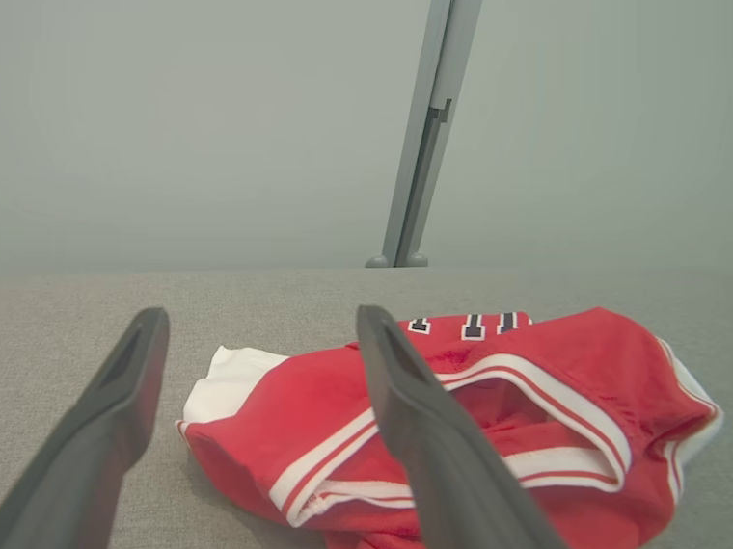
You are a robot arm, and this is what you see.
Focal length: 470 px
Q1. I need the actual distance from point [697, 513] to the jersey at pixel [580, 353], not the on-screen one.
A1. I'd say 0.122 metres.

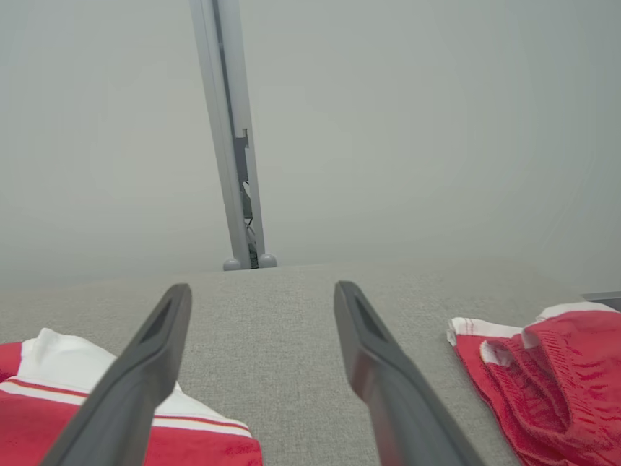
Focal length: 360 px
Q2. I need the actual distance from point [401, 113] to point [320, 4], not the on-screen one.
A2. I'd say 0.222 metres.

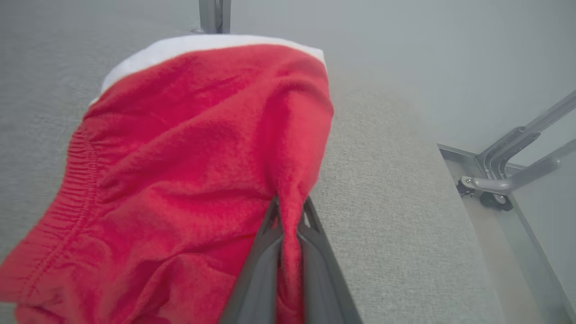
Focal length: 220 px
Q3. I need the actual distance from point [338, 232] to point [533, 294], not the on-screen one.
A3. I'd say 0.809 metres.

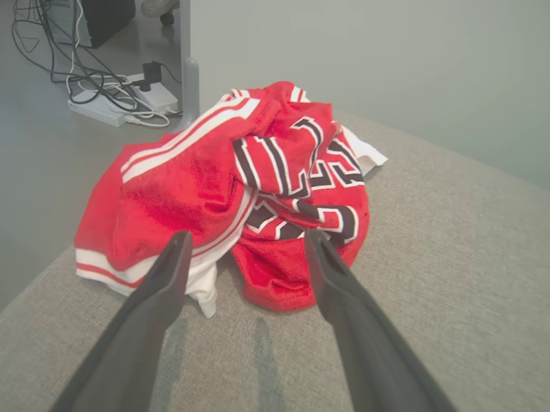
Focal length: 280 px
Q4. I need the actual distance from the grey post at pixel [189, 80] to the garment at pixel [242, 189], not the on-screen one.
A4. I'd say 0.691 metres.

